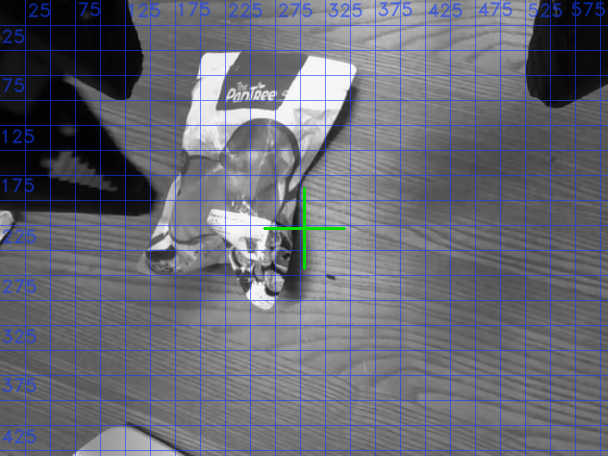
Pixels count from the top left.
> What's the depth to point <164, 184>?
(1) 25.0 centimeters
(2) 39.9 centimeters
2
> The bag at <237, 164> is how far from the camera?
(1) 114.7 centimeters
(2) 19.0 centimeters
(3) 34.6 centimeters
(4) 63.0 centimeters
3
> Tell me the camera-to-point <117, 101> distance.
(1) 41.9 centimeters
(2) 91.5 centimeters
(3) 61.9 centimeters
1
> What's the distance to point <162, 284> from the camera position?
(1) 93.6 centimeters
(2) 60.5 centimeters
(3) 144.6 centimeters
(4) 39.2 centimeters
4
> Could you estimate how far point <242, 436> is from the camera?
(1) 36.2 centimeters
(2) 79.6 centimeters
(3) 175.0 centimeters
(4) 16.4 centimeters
1
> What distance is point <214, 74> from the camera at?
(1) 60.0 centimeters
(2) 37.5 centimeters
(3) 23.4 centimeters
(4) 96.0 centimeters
2
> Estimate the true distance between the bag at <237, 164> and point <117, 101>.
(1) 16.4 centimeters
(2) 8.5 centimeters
1
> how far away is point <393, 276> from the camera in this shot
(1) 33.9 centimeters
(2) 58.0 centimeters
1
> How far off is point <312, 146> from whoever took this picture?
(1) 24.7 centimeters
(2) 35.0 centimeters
2
